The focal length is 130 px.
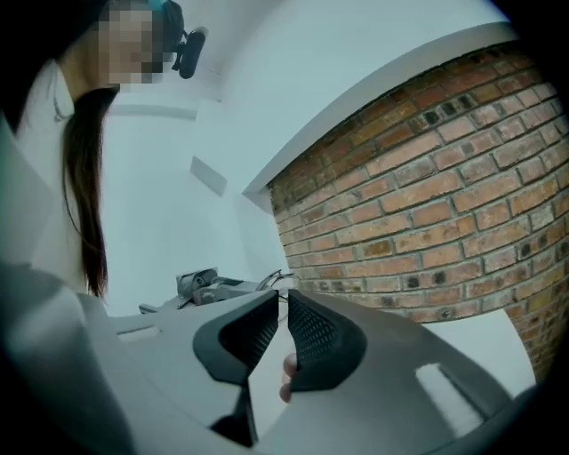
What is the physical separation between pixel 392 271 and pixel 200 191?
84.4cm

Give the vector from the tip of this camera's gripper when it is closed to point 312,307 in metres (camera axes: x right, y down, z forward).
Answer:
(0.024, -0.004, -0.032)

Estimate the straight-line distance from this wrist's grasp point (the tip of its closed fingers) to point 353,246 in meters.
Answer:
0.384

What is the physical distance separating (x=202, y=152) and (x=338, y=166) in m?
0.731

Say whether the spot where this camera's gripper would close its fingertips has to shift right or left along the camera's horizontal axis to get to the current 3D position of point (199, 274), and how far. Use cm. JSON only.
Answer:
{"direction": "left", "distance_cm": 12.8}

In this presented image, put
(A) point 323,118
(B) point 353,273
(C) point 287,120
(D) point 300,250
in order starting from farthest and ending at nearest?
1. (D) point 300,250
2. (B) point 353,273
3. (C) point 287,120
4. (A) point 323,118

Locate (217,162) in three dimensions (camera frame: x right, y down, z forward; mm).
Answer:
(-362, -342, 631)

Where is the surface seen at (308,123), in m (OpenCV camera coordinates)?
(0.068, -0.294, 0.328)

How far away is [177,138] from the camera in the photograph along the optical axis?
1.923 ft

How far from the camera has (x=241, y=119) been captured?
1.857ft

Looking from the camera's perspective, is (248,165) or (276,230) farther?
(276,230)

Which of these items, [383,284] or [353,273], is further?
[353,273]

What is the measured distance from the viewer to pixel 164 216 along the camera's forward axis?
48.8 centimetres

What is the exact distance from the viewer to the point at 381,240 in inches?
13.59

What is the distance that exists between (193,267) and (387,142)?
0.839 metres

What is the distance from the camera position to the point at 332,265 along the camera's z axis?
1.556 ft

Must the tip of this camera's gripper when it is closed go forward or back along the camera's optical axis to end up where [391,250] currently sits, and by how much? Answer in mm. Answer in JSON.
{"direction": "forward", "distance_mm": 218}

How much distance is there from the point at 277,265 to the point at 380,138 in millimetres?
659

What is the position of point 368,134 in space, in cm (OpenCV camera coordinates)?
(26.1, -28.8, 33.3)

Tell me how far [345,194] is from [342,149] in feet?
0.515

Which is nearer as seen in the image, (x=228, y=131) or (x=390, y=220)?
(x=390, y=220)

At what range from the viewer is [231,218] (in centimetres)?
62.8

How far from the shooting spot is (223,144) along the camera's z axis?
640 mm

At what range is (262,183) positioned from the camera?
62.3 cm

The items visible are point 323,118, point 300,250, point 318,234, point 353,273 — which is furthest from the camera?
point 300,250

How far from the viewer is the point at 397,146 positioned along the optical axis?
0.281 meters

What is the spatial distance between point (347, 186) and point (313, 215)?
0.566 feet
